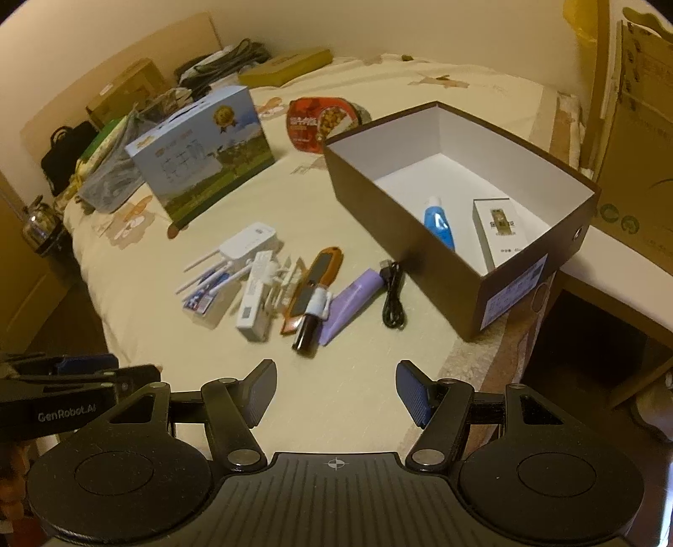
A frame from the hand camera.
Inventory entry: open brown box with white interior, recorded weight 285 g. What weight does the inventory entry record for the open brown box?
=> The inventory entry records a weight of 285 g.
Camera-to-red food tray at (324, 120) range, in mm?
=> 609
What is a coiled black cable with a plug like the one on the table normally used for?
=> Charging or connecting electronic devices
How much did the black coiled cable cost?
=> The photo doesn't show what the cable cost, so I can't tell.
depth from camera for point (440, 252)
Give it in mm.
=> 293
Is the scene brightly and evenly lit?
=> No, the lighting is rather dim and uneven, with dark areas toward the edges.
